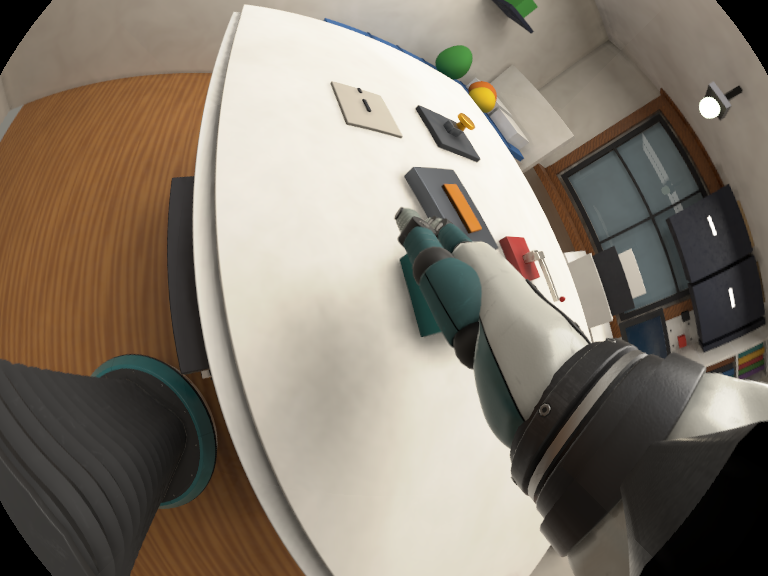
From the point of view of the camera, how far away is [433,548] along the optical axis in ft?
0.67

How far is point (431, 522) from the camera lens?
22.0 centimetres

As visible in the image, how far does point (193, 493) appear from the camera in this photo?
20.37 inches

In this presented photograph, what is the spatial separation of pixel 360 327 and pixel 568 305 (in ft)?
2.31

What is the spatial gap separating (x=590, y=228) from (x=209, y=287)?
3.35m

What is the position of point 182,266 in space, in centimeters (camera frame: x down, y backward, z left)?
(-3.1, -30.1, 28.8)

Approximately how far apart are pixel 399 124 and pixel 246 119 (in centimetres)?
30.6

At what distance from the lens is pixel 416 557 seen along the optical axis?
0.19m

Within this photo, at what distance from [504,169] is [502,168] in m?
0.01

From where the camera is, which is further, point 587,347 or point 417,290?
point 417,290

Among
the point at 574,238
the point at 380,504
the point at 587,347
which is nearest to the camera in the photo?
the point at 587,347

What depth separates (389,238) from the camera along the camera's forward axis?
0.33m

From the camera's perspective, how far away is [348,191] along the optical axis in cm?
32.0

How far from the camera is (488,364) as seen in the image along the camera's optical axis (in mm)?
77

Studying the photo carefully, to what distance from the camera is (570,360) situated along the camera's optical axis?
6.0 cm

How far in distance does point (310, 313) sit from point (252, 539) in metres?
1.25

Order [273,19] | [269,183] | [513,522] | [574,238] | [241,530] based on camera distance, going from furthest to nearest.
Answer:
[574,238], [241,530], [273,19], [513,522], [269,183]

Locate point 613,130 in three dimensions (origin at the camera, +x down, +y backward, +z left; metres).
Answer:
(-1.771, -1.789, -2.581)

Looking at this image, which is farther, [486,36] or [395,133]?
[486,36]

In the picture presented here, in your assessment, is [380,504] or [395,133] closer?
[380,504]

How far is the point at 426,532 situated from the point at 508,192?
30.52 inches

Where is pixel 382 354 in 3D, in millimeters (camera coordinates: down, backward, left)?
(69, -268, 2)

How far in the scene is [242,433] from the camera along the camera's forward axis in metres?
0.18
